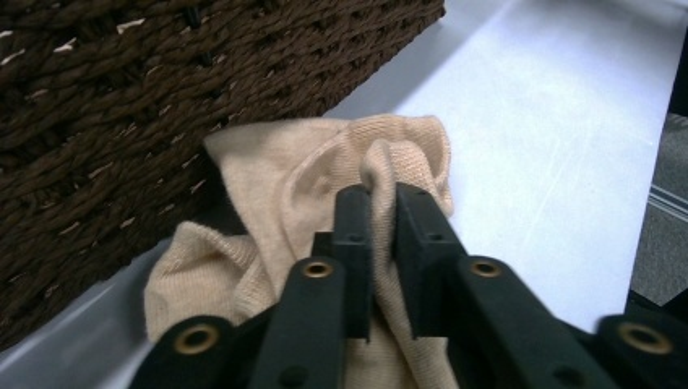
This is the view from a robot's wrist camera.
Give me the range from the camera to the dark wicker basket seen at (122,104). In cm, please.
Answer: 8.7 cm
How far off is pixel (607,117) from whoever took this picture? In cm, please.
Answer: 19.4 cm
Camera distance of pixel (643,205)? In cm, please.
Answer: 15.8 cm
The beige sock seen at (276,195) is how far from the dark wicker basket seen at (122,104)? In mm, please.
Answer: 44 mm
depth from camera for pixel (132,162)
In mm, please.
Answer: 98 mm
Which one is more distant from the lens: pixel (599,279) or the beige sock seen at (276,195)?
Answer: Pixel (599,279)
